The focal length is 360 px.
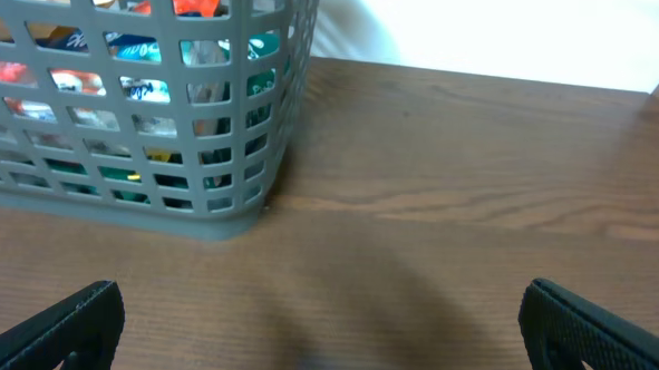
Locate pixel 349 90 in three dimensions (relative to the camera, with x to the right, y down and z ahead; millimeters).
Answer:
(28, -134, 514)

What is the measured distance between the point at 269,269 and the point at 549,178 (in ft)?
1.066

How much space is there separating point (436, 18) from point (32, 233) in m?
0.567

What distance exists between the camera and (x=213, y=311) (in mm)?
248

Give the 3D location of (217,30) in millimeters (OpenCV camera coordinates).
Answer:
(-51, -70, 162)

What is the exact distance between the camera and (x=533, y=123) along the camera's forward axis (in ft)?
1.638

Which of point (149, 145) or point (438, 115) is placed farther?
point (438, 115)

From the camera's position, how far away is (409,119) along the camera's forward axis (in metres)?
0.471

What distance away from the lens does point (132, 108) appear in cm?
19.2

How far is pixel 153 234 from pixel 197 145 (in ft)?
0.400

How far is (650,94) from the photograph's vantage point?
616 mm

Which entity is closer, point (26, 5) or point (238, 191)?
point (26, 5)

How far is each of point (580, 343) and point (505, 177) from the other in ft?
1.163

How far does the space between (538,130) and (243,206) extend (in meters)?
0.415

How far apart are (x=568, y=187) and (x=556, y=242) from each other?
0.096 metres

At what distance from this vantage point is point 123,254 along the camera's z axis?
0.273 m

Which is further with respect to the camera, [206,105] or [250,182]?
[250,182]

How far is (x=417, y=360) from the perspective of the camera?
0.780ft

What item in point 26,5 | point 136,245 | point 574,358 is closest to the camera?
point 574,358

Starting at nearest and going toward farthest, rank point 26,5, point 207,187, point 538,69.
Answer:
point 26,5 → point 207,187 → point 538,69

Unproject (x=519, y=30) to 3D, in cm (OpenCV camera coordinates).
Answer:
(29.8, -24.3, 56.4)

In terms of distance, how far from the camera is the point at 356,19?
0.557 metres

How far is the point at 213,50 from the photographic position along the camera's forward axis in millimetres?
193
